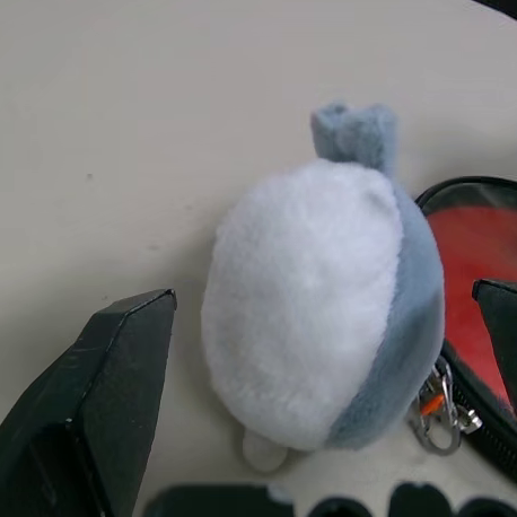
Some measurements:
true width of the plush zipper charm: 6.3 cm
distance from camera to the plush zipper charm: 9.8 cm
